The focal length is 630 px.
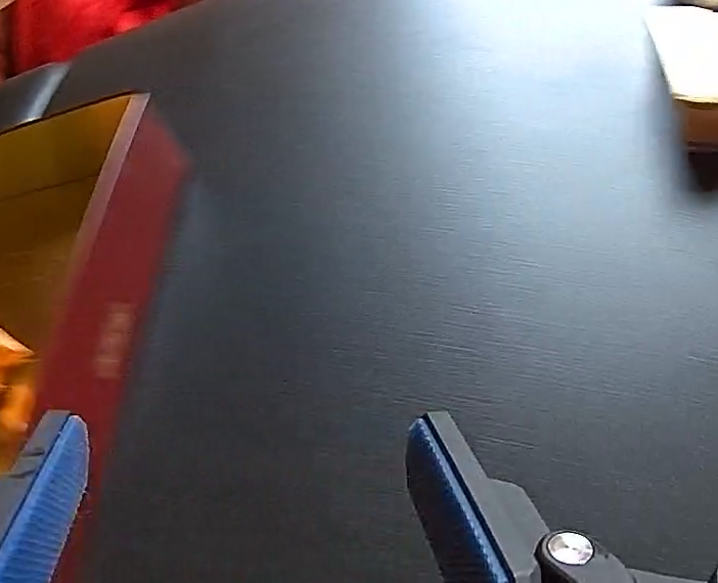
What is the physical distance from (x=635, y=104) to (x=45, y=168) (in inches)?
13.35

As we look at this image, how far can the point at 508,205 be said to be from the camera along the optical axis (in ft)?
0.873

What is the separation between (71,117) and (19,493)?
0.292 meters

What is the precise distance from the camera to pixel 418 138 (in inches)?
12.05

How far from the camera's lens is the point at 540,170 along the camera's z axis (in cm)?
27.3

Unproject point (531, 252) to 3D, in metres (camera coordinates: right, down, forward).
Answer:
(0.071, -0.015, 0.250)

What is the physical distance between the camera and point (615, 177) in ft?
0.849

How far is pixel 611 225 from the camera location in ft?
0.806

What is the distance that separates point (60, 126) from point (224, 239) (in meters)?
0.126

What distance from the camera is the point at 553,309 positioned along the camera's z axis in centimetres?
23.2

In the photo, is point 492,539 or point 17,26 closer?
point 492,539

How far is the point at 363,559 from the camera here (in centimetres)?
19.8

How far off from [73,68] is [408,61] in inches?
12.42

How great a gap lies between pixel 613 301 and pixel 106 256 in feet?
0.677

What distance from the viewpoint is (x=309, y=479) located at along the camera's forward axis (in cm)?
22.0

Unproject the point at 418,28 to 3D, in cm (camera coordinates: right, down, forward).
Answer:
(4.1, -15.9, 36.2)

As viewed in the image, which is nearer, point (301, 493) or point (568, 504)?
point (568, 504)

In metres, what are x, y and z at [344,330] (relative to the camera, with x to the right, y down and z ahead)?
(-0.006, 0.016, 0.254)

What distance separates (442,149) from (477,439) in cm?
14.4

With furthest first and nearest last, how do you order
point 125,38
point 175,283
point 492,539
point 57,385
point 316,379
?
point 125,38
point 175,283
point 316,379
point 57,385
point 492,539

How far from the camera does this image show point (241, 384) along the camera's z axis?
25.1 cm

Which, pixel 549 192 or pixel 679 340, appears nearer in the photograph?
pixel 679 340

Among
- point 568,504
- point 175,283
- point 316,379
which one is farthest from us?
point 175,283
